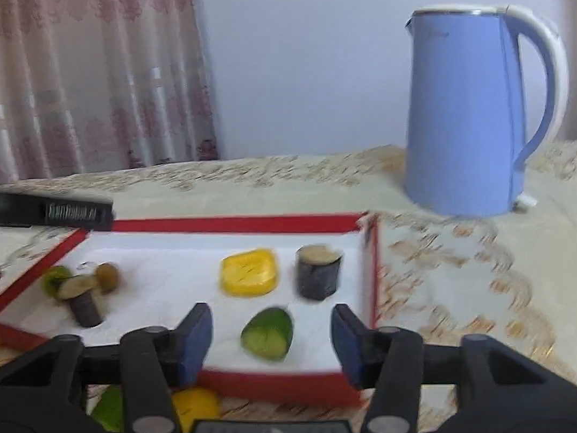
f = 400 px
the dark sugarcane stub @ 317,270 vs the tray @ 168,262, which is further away The tray
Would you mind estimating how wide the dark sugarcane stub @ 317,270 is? Approximately 1.3 inches
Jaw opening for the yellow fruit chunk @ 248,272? Approximately 1.8 inches
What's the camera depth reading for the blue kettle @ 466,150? Approximately 15.2 inches
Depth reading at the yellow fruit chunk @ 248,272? Approximately 12.7 inches
